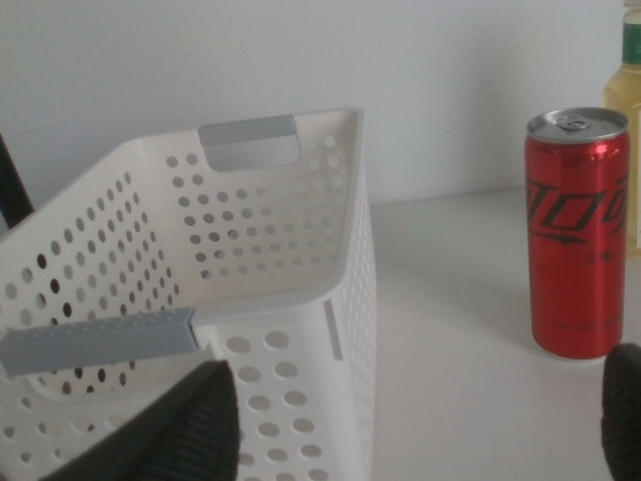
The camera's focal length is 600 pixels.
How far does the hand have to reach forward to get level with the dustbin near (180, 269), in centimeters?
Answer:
35.1 cm
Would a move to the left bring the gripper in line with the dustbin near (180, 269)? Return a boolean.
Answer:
true
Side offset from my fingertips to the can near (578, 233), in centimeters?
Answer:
right by 8.9 cm
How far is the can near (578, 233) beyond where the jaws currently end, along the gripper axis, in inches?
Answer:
7.9 in
